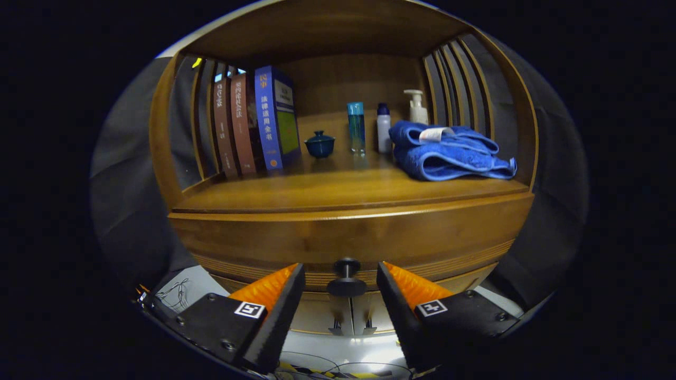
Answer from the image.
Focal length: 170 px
Which is nearer to us in this shot, the point at (438, 294) or the point at (386, 225)?
point at (438, 294)
Check whether the distance from the camera to the point at (246, 99) exceeds 50 centimetres. (Y/N)
N
Can you estimate how far the point at (386, 225) is from the point at (335, 216) (centimetres)? Just the number.
4.2
How far does the point at (363, 218) lie from the point of view of this shot (centimetres)? Just the number.
13.3
Could you estimate how far the point at (281, 129) is from the camera (centimetres)? Just the number.
31.6
